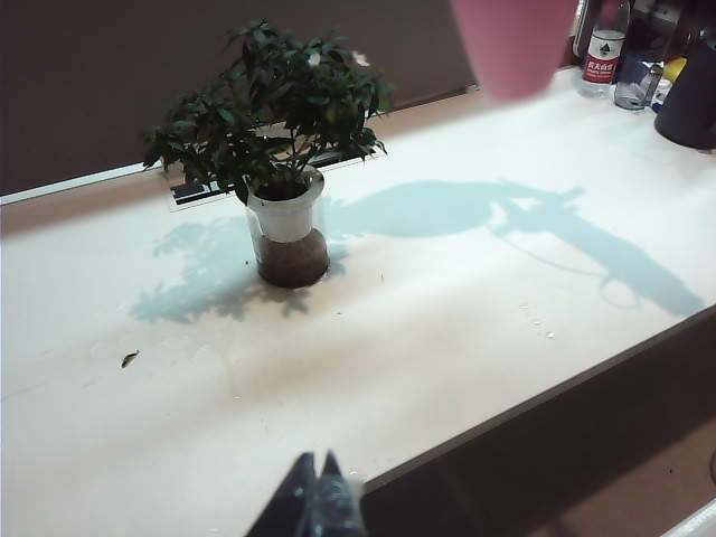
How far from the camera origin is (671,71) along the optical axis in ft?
3.54

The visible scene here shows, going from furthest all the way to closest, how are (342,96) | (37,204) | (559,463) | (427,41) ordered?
1. (559,463)
2. (427,41)
3. (37,204)
4. (342,96)

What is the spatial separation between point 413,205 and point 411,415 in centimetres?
39.8

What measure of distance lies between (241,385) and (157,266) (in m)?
0.26

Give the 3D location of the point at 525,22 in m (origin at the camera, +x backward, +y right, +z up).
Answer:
(-0.532, 0.164, 0.257)

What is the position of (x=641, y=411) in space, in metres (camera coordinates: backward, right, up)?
(-1.308, 0.702, -0.362)

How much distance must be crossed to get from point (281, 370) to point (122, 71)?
0.55 meters

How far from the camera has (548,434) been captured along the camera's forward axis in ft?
4.15

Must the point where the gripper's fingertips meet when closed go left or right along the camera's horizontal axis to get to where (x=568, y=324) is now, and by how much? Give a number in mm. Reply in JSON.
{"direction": "right", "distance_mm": 264}

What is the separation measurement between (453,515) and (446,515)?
15mm

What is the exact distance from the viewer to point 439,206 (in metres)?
0.84

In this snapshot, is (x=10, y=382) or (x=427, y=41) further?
(x=427, y=41)

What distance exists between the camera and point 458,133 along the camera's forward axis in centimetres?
103.4

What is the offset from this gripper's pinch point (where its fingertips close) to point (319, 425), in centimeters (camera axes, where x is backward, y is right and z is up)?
(-44.7, -4.2, -12.8)

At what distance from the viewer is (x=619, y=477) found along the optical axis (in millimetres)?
1180

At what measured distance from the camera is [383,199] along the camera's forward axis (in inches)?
33.78

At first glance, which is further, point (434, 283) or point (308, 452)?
point (434, 283)

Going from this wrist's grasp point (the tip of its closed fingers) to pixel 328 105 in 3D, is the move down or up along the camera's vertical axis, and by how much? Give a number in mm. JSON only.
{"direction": "up", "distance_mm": 198}

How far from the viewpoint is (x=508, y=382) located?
0.58 metres

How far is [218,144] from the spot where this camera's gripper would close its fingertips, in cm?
45.9

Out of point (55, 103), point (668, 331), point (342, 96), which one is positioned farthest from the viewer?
point (55, 103)

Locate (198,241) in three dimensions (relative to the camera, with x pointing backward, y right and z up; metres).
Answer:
(-0.779, -0.259, 0.044)

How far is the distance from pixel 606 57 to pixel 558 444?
893 millimetres

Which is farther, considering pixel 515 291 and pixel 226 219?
pixel 226 219

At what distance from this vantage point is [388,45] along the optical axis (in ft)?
3.25

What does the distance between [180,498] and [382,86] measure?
45.3 centimetres

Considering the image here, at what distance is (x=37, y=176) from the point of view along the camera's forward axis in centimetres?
85.0
